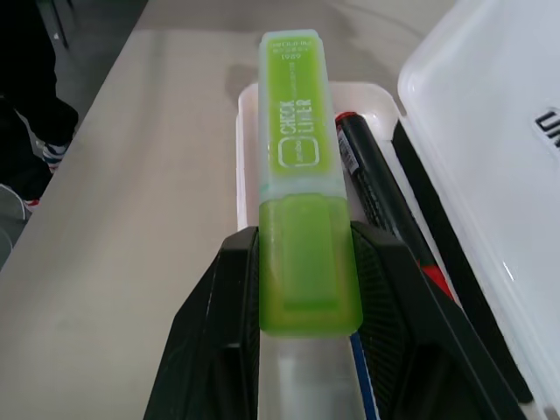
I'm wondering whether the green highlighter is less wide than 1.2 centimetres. no
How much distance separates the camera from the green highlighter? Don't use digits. eight centimetres
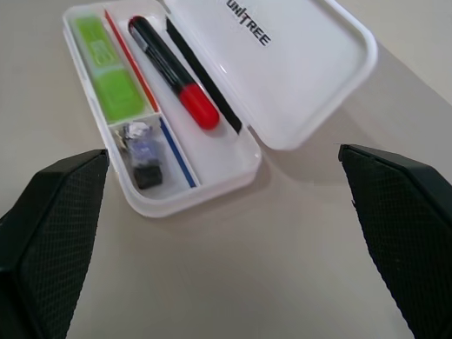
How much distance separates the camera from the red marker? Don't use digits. twenty-five centimetres
